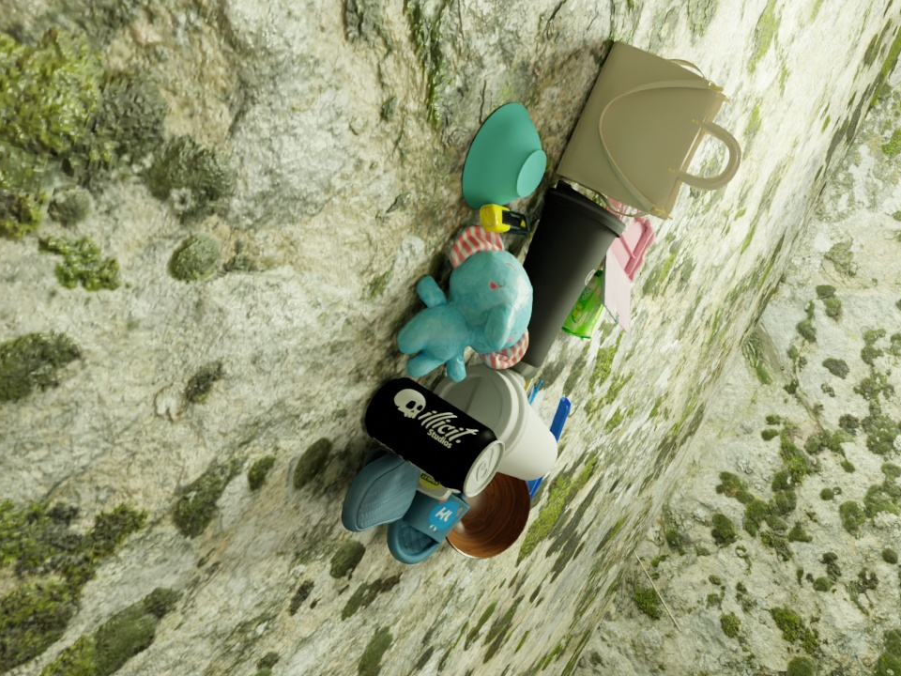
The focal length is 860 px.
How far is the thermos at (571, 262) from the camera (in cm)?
107.0
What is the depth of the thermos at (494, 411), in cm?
112.9
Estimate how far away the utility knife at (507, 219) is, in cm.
97.9
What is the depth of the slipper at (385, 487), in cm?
100.9
